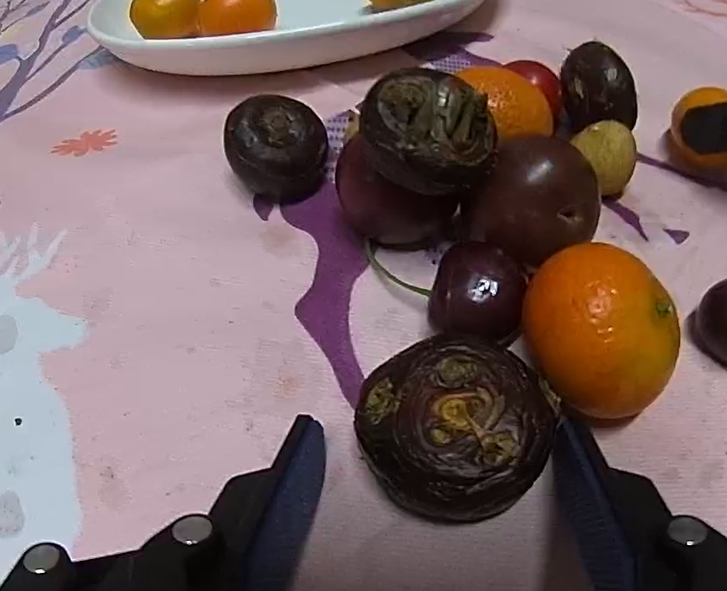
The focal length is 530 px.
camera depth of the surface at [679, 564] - 0.06 m
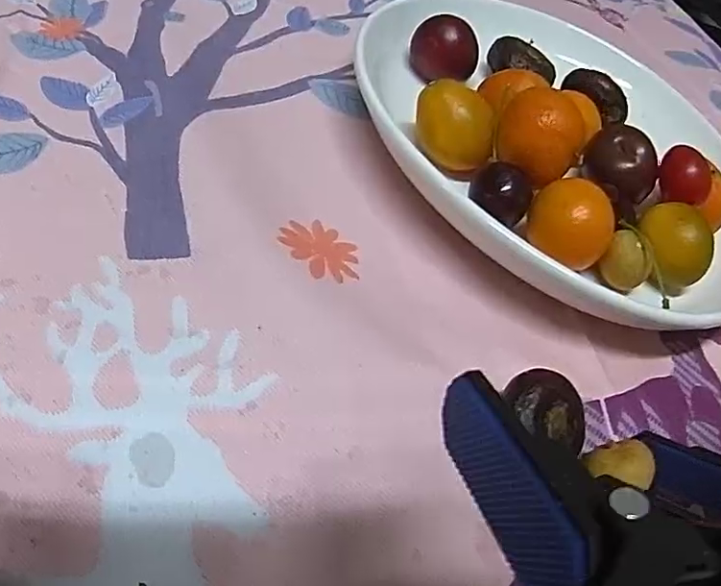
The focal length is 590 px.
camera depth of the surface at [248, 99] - 0.27 m
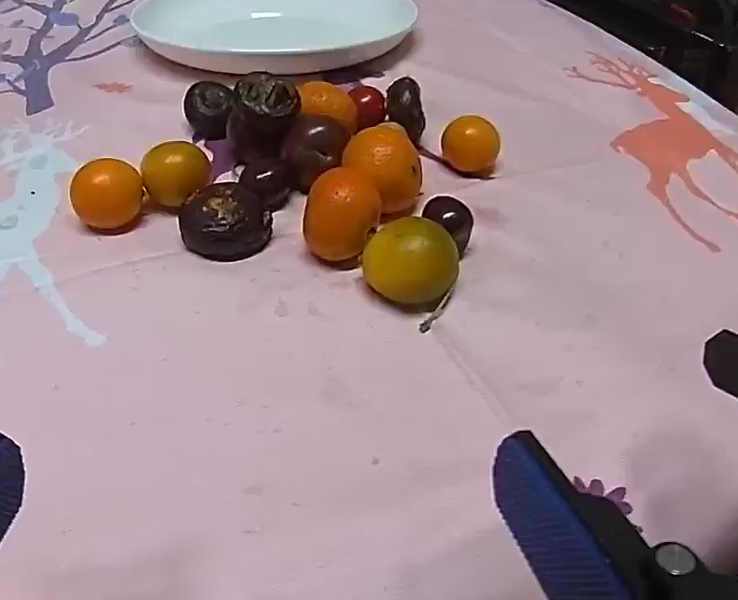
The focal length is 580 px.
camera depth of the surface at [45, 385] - 0.21 m
